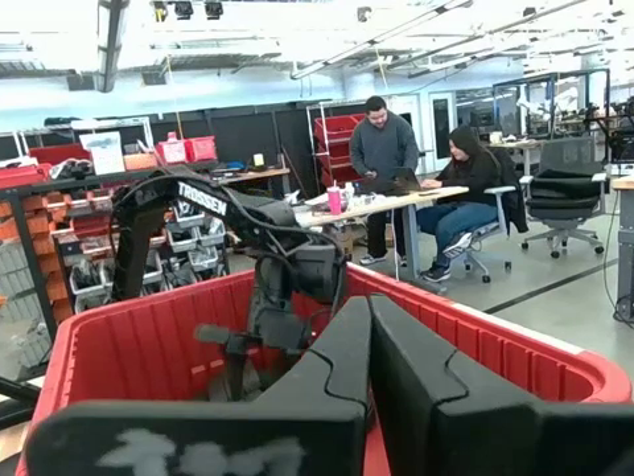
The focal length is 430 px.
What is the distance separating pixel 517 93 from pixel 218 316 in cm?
606.0

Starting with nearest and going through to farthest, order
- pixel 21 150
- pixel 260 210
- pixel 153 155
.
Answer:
pixel 260 210
pixel 153 155
pixel 21 150

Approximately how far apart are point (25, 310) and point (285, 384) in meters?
3.163

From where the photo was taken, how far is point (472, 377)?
64mm

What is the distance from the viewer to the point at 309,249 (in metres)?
0.569

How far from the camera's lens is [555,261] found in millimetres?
3618

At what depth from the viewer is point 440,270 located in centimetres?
348.9

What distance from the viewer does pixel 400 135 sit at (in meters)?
3.350

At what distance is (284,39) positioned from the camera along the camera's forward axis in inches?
214.32

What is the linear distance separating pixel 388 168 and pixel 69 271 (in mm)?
2312

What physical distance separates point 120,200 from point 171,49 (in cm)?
525.4

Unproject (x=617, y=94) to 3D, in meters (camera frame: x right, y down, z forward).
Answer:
(3.975, -1.895, 5.551)

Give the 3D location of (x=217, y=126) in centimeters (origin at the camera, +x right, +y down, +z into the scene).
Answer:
(-114.9, -128.7, 495.9)

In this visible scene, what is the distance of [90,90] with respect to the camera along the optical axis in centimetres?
532.9

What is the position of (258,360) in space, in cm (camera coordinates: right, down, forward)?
(-8.9, 18.5, 64.7)

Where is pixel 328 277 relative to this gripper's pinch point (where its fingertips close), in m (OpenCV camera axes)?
(0.002, 0.031, 0.444)

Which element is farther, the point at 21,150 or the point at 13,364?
the point at 21,150

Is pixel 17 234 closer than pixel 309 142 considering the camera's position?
Yes

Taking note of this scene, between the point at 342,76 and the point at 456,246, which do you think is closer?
the point at 456,246

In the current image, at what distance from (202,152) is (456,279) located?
2.274 meters

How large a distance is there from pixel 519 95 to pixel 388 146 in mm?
3353

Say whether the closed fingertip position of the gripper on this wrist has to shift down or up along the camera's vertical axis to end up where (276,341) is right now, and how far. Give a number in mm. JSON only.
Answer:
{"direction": "down", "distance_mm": 114}

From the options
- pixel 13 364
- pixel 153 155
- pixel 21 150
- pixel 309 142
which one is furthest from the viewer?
pixel 309 142

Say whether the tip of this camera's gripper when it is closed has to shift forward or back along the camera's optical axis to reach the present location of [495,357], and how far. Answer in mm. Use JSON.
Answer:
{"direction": "forward", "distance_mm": 312}

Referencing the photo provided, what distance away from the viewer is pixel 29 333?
9.276 feet

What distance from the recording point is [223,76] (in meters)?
5.532

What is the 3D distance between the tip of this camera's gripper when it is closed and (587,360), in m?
0.324
